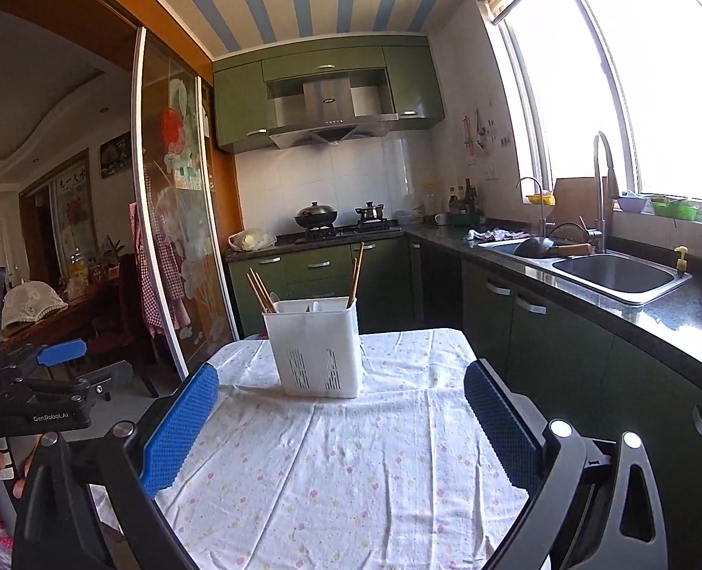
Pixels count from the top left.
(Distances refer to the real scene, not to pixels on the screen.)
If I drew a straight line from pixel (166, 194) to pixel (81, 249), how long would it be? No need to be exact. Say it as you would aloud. two hundred forty-two centimetres
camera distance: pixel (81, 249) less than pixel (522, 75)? no
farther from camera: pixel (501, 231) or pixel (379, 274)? pixel (379, 274)
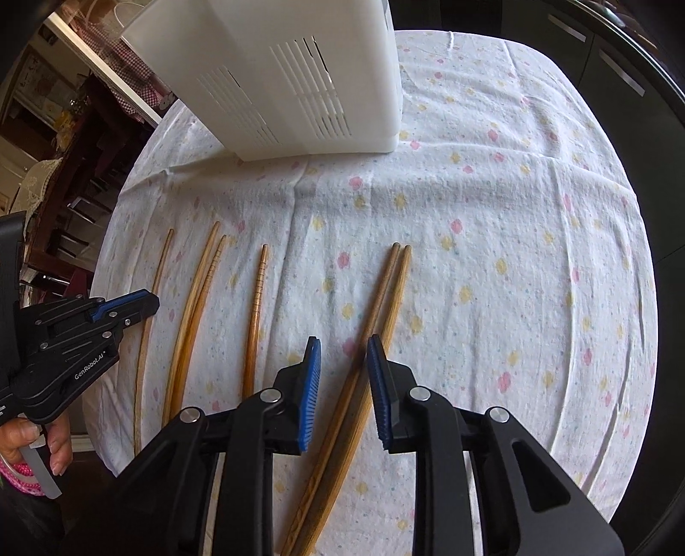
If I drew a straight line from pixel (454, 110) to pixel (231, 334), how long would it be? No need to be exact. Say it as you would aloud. twenty-three centimetres
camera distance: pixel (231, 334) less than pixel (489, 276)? no
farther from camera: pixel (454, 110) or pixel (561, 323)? pixel (454, 110)
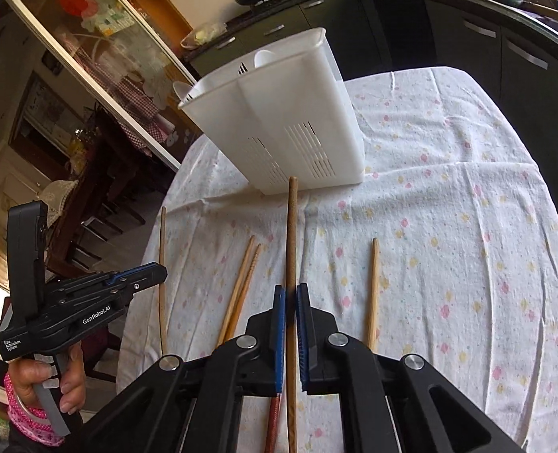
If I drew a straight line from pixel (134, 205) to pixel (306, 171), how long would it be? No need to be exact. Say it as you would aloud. two hundred sixty-one centimetres
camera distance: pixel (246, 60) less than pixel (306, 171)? yes
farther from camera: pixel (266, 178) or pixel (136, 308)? pixel (136, 308)
